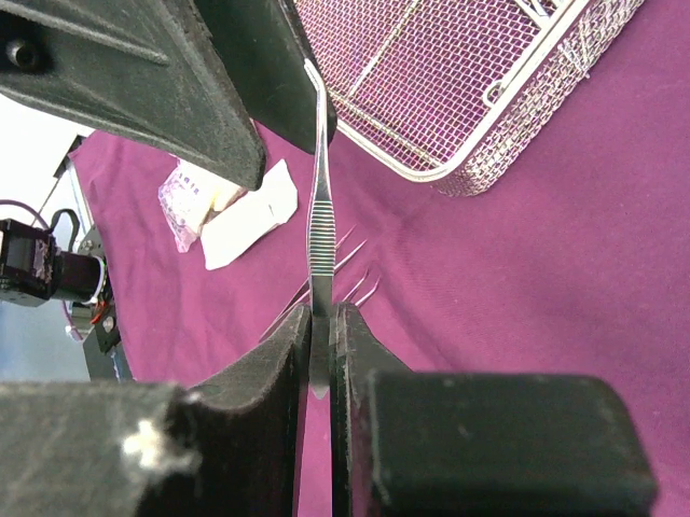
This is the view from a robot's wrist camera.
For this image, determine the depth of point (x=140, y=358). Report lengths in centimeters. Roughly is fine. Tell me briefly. The depth is 47 centimetres.
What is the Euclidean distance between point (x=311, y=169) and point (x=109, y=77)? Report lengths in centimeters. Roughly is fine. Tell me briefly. I'd say 27 centimetres.
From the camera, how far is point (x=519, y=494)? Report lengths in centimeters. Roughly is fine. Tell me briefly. It's roughly 3 centimetres from the lens.
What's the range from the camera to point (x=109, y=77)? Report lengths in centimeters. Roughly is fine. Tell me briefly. I'd estimate 11 centimetres.
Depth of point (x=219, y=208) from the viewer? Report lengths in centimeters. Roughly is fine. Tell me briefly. The depth is 44 centimetres.
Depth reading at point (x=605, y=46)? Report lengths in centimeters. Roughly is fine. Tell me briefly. Roughly 25 centimetres.
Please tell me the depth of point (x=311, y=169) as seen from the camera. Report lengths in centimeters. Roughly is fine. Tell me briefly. Somewhere near 38 centimetres.
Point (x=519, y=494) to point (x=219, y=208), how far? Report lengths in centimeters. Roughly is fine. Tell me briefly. They're about 44 centimetres apart.
